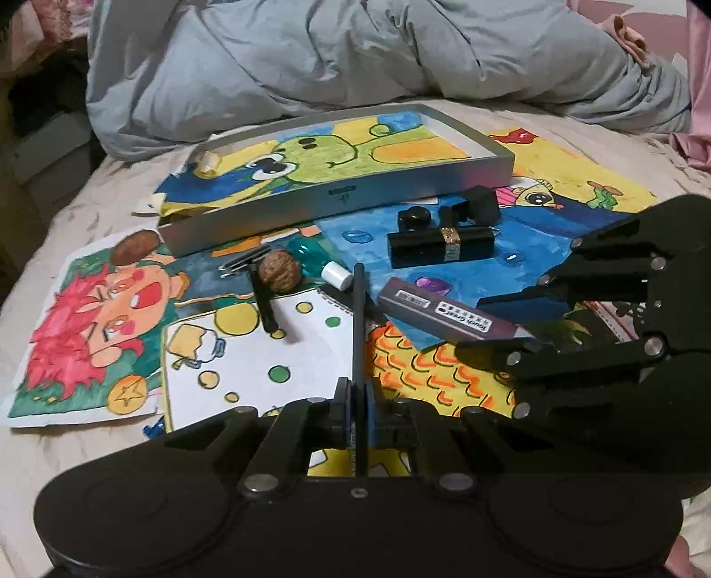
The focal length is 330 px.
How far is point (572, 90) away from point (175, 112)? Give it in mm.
801 mm

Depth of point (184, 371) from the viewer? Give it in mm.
171 mm

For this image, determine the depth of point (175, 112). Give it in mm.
492 mm

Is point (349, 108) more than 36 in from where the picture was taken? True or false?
False

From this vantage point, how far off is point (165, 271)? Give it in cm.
26.2 cm

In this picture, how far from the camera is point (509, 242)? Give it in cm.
24.8 cm

